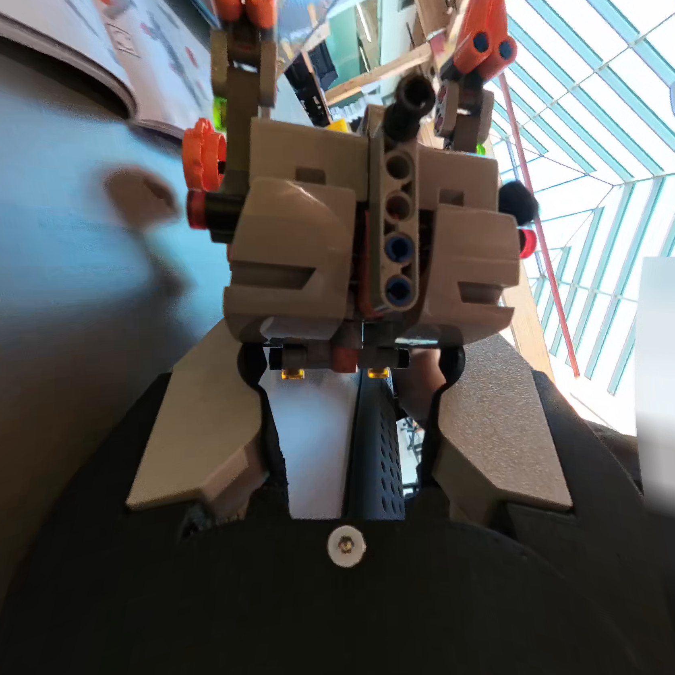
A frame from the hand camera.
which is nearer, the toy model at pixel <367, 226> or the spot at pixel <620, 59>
the toy model at pixel <367, 226>
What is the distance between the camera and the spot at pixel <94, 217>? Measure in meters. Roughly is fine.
0.11 m
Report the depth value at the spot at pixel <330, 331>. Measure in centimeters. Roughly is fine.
8 cm
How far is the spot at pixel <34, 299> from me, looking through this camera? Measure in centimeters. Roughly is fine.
9 cm
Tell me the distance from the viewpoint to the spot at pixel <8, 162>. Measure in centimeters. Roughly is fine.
9 cm
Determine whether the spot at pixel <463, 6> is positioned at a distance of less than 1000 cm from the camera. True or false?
true
